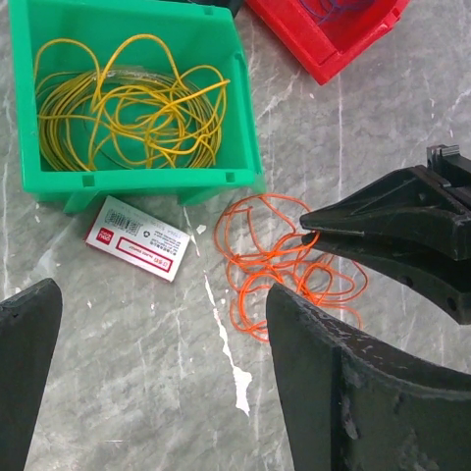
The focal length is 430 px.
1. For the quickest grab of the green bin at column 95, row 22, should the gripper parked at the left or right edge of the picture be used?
left
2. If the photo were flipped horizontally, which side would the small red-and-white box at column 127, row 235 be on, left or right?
right
